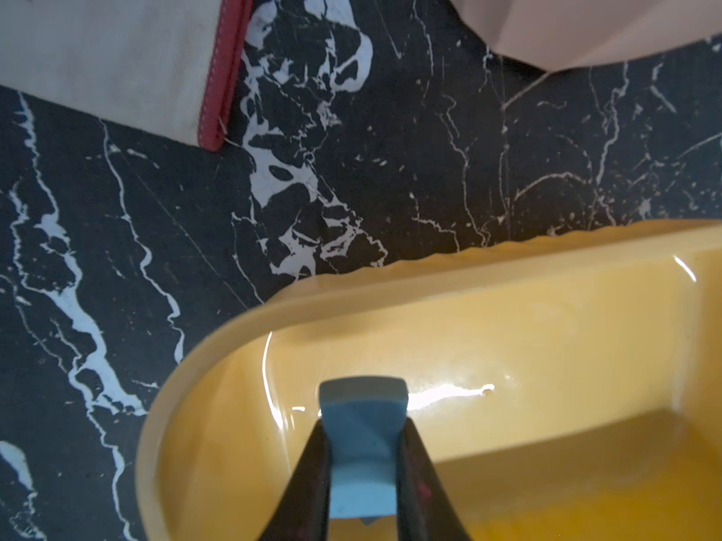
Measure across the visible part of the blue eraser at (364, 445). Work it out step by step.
Actual span ≈ 4.2 cm
Edges: (362, 376), (368, 516)
Span in pixels = √((368 - 362)² + (516 - 376)²) = 140 px
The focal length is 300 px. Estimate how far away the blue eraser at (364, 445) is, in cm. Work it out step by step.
Depth = focal length × actual span / span in pixels = 300 × 4.2 / 140 = 9.0 cm
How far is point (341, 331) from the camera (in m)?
0.133
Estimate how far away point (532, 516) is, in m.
0.157
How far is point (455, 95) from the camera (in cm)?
12.3
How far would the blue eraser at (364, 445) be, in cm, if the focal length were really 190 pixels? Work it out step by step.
Depth = focal length × actual span / span in pixels = 190 × 4.2 / 140 = 5.7 cm
